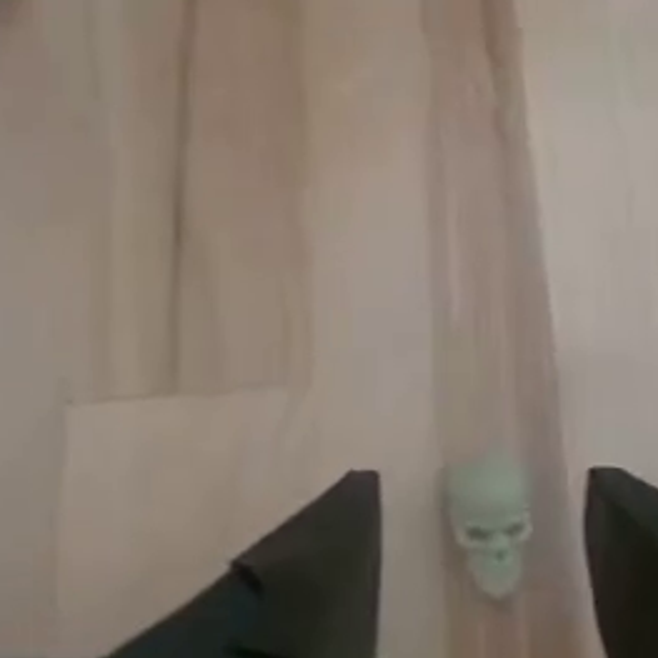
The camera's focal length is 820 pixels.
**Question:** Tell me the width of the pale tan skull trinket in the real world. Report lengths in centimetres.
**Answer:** 1.5 cm

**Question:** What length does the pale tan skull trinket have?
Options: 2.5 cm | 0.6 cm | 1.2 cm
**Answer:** 2.5 cm

